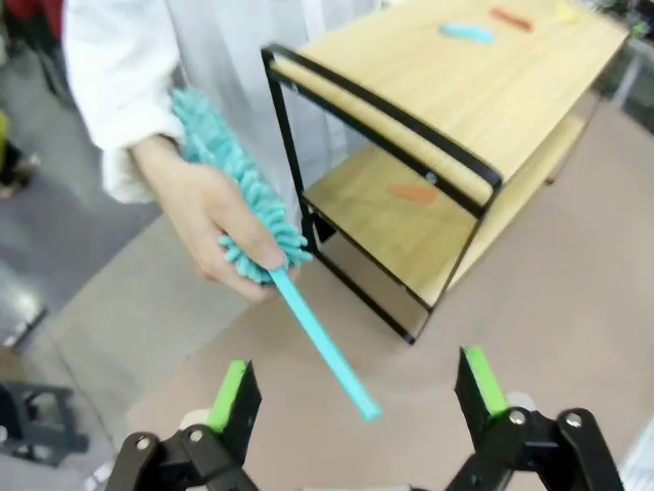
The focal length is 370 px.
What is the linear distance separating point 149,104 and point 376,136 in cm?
22.1

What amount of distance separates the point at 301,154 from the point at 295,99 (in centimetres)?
11.0

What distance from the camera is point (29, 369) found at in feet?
4.71

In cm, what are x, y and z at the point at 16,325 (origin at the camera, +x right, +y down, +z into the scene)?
(-179.6, 41.9, 152.6)

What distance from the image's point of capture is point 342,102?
24.2 cm

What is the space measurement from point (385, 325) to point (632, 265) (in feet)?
1.54

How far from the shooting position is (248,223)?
0.25 m

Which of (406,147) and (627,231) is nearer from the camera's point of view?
(406,147)

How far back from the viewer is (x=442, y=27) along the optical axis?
0.28m

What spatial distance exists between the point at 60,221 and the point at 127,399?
119.5 centimetres

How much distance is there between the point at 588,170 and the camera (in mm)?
610

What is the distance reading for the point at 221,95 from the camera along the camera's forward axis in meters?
0.46

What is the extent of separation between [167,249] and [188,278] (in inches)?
8.53

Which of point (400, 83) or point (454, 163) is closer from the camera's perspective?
point (454, 163)

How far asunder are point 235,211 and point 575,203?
61.3 centimetres

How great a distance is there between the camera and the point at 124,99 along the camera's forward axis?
29.7cm

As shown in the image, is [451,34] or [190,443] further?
[451,34]

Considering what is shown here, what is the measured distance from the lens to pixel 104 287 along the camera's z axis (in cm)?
161.8

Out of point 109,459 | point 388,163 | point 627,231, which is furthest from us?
point 109,459

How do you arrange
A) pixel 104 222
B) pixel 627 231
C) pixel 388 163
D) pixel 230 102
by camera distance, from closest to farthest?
pixel 388 163 < pixel 230 102 < pixel 627 231 < pixel 104 222

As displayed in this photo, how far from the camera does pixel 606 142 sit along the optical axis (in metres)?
0.64

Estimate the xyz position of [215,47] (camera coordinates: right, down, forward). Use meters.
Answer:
(-0.143, -0.248, 0.388)

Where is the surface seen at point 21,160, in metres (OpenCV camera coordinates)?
(-2.436, -0.721, 2.104)
